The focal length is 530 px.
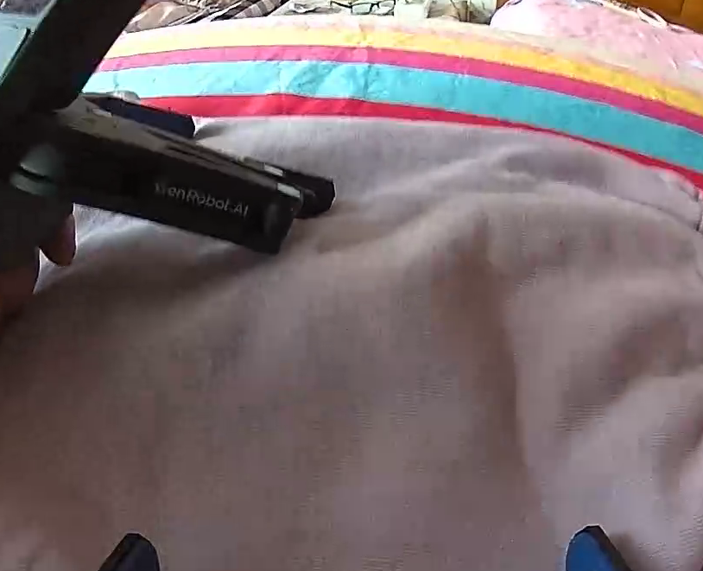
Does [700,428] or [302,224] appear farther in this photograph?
[302,224]

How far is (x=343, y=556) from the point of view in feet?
0.35

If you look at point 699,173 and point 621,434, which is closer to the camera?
point 621,434

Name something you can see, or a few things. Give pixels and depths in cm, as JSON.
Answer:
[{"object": "pants", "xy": [362, 377], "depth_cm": 14.0}, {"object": "striped blanket", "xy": [378, 75], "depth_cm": 35.5}]

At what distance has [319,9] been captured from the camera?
4.228 ft

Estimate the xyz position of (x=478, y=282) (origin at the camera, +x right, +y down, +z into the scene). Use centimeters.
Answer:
(3.7, -0.2, 15.4)

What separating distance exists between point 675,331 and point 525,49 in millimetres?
344

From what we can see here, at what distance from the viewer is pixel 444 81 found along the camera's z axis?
344mm

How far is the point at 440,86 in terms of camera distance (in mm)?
339

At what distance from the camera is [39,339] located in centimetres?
16.2

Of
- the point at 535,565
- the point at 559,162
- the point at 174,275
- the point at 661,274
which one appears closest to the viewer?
the point at 535,565

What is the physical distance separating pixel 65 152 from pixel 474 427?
0.13 metres

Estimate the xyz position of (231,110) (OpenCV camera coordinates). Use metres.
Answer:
(-0.077, -0.116, 0.328)

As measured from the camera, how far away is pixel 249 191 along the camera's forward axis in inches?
5.99

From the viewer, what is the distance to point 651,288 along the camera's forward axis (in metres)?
0.15

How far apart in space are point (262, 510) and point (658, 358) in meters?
0.12

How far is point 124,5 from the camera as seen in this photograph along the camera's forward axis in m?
0.13

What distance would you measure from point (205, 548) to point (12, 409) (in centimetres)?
8.5
